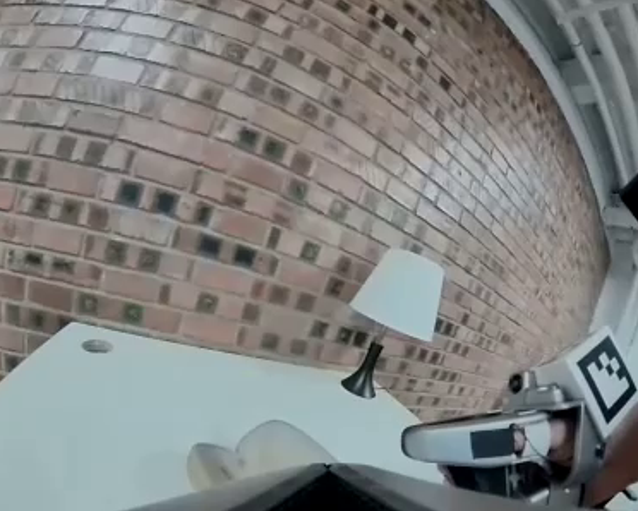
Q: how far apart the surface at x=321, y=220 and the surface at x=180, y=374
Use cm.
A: 45.0
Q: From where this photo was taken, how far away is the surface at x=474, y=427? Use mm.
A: 133
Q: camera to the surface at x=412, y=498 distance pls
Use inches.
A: 2.2
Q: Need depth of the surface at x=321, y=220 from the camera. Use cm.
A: 62.9
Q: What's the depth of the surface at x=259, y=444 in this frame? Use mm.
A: 243
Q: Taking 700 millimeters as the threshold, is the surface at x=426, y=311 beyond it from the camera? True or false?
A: false
